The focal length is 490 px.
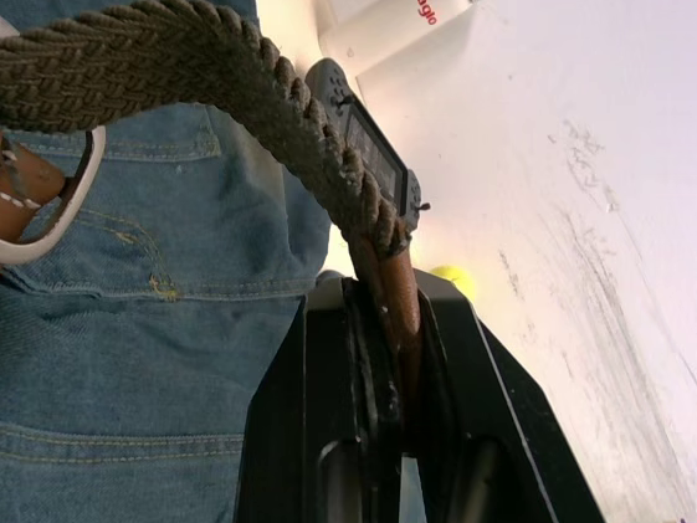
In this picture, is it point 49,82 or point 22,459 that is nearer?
point 49,82

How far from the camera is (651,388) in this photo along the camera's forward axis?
52.9cm

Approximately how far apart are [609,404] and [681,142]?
0.294 metres

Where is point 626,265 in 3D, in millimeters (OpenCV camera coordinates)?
(306, 4, 539)

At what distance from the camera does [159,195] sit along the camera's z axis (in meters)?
0.261

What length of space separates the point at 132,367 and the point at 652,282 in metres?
0.531

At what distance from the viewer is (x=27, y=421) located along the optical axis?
0.552 ft

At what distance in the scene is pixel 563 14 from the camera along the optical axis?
22.09 inches

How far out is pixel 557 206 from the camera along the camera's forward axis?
1.865ft

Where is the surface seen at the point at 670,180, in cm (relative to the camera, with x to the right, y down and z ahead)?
(34.3, -8.6, 52.2)

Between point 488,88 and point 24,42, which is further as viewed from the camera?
point 488,88

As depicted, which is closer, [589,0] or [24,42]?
[24,42]

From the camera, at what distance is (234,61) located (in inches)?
3.22

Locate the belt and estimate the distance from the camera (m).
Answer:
(189, 61), 0.086 m

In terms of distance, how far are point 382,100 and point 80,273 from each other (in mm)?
526

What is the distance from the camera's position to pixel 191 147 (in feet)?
0.967

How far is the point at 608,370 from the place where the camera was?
54.7 cm

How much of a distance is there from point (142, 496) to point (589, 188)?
0.537m
